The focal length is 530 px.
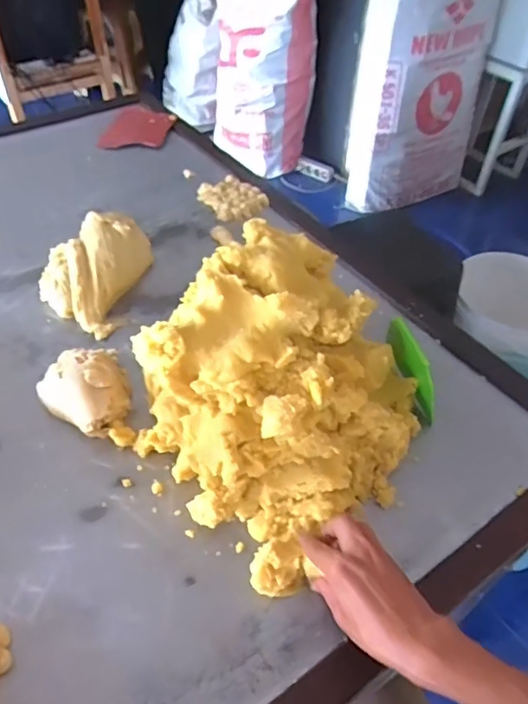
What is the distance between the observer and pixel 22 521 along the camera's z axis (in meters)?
0.556

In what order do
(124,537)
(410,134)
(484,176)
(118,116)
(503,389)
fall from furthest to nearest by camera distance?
(484,176)
(410,134)
(118,116)
(503,389)
(124,537)

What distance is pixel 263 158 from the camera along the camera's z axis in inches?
89.44

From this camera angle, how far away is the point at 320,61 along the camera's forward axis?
2.104 m

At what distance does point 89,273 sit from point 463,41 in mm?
1801

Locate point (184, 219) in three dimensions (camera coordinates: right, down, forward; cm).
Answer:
(-13.7, -22.9, 92.1)

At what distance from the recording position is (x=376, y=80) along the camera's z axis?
187.1 cm

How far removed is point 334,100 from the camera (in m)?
2.138

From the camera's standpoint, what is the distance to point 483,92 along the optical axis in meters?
2.169

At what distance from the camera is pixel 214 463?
20.14 inches

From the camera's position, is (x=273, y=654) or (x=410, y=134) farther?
(x=410, y=134)

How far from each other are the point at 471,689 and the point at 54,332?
2.062ft

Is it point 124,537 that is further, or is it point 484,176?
point 484,176

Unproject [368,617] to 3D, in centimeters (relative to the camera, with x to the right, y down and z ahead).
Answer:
(8.2, 20.9, 42.0)

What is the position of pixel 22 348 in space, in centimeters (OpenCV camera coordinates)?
(-32.6, -0.4, 72.2)

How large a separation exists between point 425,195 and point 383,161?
13.33 inches

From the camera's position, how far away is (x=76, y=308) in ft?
2.437

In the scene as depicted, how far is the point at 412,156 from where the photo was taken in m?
1.966

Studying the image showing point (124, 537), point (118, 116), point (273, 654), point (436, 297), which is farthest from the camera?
point (436, 297)

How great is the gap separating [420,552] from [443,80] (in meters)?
1.820

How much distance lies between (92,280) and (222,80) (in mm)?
1735

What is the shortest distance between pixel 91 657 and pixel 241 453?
0.219 metres

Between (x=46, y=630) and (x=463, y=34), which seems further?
(x=463, y=34)
